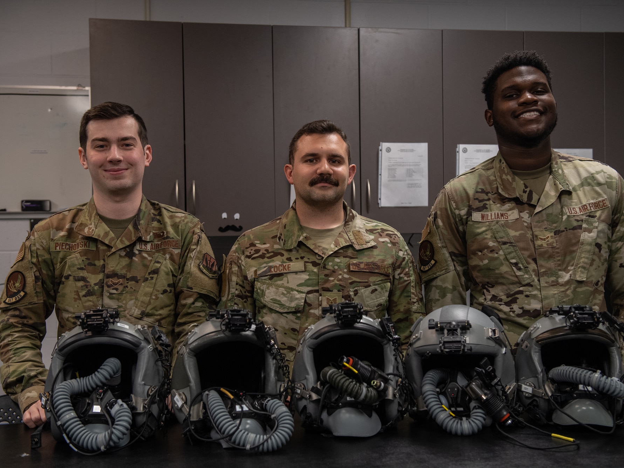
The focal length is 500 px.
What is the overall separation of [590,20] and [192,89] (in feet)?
9.03

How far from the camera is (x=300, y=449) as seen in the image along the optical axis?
115cm

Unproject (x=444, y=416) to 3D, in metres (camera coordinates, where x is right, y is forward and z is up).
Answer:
(0.32, 1.20, -0.44)

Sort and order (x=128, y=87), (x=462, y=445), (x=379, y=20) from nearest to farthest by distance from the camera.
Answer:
(x=462, y=445), (x=128, y=87), (x=379, y=20)

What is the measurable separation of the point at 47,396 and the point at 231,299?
2.31 ft

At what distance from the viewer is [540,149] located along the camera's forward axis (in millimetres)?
1730

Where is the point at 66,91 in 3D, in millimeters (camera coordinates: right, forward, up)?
(-1510, 3091, 878)

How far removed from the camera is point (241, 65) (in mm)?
2761

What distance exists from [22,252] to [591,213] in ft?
6.46

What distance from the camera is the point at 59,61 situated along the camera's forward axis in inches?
123

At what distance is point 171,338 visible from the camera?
180 centimetres

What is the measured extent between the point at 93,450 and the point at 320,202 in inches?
41.2

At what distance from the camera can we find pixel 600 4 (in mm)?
3406

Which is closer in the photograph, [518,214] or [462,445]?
[462,445]

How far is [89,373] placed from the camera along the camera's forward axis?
1.32 meters

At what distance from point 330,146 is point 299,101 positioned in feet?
3.62

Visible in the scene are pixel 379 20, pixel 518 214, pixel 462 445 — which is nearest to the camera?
pixel 462 445

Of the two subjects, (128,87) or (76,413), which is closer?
(76,413)

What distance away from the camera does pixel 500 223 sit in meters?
1.67

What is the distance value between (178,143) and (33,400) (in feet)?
5.34

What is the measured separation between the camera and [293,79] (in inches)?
110

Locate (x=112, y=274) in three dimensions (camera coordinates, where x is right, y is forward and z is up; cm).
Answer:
(-71, 178, -15)

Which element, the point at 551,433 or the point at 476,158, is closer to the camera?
the point at 551,433
